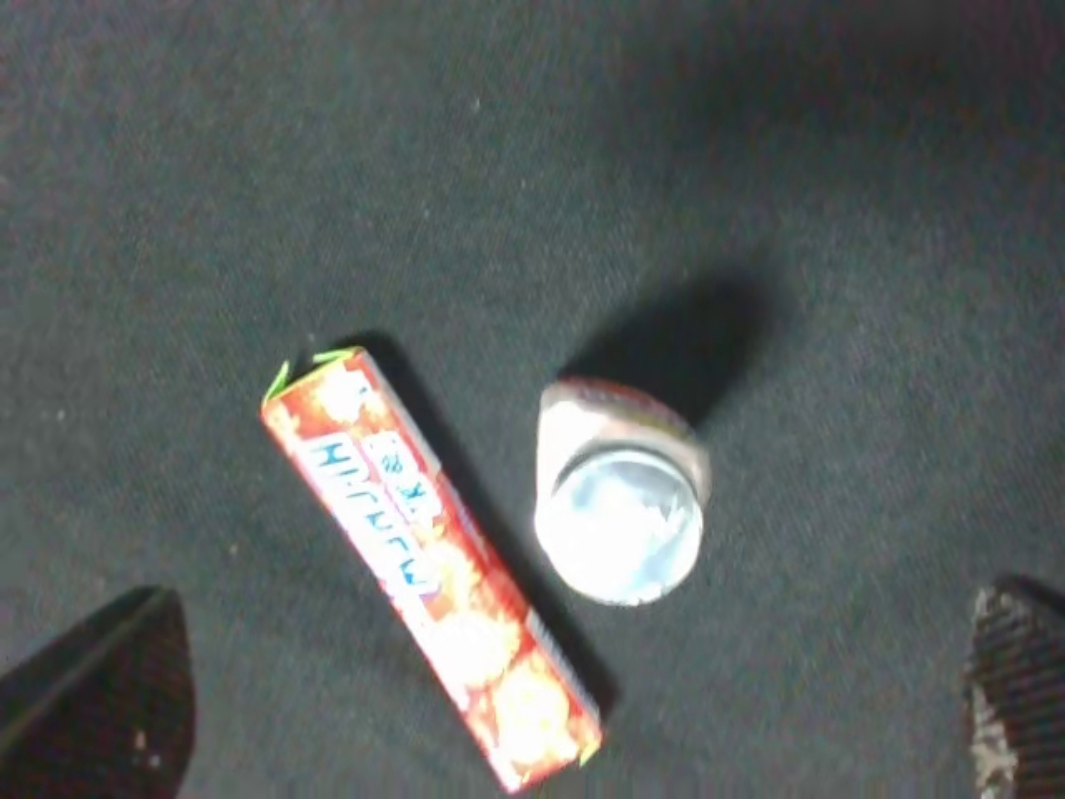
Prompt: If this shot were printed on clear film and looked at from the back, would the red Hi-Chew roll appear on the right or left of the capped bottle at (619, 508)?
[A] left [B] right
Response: [B]

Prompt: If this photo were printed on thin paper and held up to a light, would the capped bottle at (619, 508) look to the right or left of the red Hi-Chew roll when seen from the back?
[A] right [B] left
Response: [B]

